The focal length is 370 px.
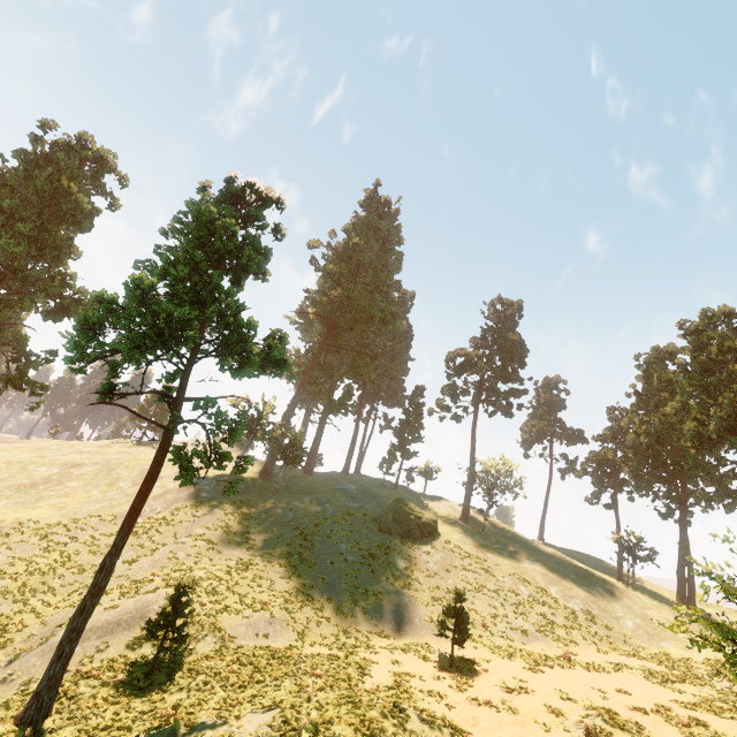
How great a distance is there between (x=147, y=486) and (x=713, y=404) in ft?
152

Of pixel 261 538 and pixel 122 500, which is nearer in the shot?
pixel 261 538

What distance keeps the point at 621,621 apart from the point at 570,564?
8.25m

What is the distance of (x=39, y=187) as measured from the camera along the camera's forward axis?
1115 inches

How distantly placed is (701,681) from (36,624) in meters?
38.2

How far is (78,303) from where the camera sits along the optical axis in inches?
1197

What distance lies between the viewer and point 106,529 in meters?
29.1

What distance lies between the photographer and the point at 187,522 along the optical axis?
31.1 metres

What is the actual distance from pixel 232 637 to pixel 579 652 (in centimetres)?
2249

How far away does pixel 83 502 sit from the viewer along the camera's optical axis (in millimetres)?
33844

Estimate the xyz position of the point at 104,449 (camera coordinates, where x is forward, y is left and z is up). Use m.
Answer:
(50.66, 36.33, -11.16)

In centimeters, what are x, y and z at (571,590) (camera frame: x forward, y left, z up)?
(3256, -1796, -1959)

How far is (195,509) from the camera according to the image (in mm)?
33031

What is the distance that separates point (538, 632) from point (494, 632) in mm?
3258

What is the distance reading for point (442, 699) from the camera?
49.6ft

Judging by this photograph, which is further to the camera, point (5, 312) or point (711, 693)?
point (5, 312)

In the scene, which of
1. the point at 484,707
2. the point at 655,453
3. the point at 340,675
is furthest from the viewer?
the point at 655,453

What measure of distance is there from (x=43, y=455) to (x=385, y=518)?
4257 cm

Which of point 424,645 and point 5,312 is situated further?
point 5,312

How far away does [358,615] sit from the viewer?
918 inches

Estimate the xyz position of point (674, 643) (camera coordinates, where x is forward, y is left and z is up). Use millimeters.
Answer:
(28391, -23555, -21160)

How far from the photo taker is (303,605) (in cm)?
2244

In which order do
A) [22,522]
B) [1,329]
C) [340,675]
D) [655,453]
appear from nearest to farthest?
[340,675]
[22,522]
[1,329]
[655,453]
